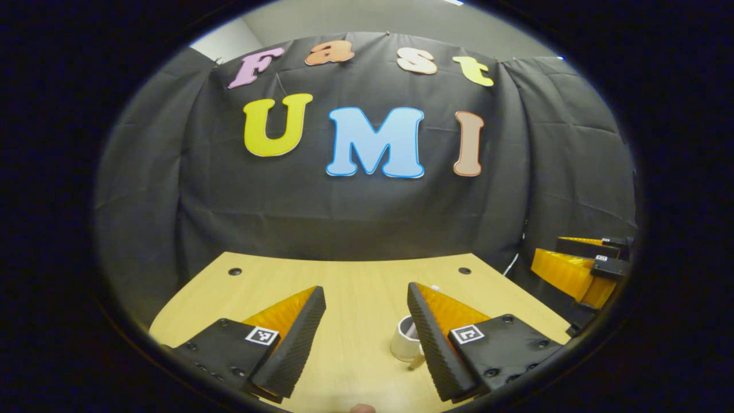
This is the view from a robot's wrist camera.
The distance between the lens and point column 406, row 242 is 31.1 inches.
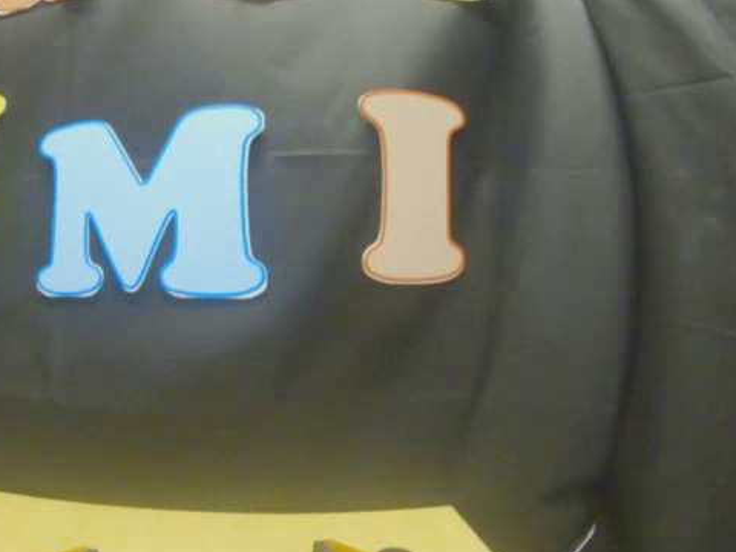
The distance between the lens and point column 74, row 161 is 25.0 inches.
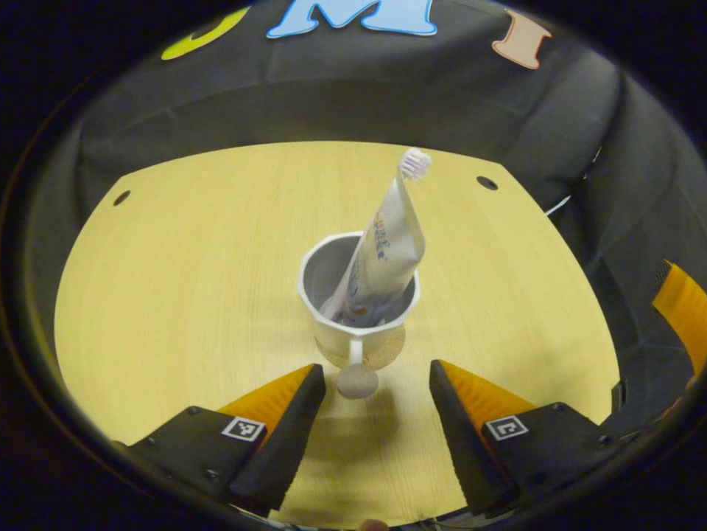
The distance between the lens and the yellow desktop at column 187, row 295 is 10.7 inches.
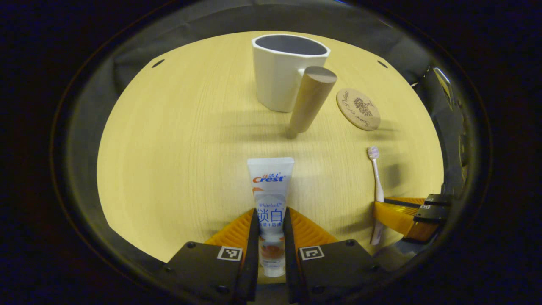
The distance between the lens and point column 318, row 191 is 5.6 inches.
